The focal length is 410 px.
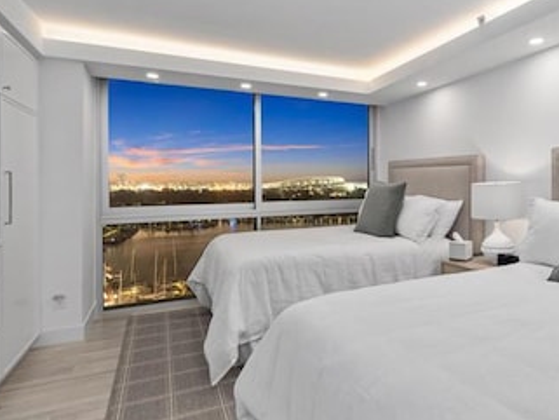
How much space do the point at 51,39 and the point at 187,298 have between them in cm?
265

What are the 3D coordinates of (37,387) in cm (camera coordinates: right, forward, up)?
(-139, 295, -105)

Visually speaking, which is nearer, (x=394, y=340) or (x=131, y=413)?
(x=394, y=340)

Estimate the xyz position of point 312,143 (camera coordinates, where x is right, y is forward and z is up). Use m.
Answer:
(0.47, 5.07, 0.83)

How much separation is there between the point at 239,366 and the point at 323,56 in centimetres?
283

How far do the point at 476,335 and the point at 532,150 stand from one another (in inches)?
89.7

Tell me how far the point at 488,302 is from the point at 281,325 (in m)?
0.84

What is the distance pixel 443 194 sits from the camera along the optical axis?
382cm

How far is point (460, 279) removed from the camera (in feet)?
6.20

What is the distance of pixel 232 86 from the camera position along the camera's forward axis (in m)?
4.31

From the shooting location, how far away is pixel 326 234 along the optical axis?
3.84 m

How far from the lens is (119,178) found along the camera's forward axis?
179 inches

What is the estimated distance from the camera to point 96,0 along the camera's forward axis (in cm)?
304

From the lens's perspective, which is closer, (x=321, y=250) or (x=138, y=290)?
(x=321, y=250)

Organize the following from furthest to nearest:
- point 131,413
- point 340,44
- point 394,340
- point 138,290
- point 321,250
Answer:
point 138,290
point 340,44
point 321,250
point 131,413
point 394,340

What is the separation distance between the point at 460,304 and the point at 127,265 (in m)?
3.75

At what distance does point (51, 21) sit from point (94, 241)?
75.3 inches

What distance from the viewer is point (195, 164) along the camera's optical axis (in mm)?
4697

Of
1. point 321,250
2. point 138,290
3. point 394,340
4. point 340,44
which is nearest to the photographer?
point 394,340

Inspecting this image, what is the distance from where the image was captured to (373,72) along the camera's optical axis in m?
4.35

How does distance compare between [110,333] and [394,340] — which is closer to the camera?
[394,340]

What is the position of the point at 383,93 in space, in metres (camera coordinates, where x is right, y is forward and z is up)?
(1.19, 4.34, 1.30)

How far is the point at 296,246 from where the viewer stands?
321 cm
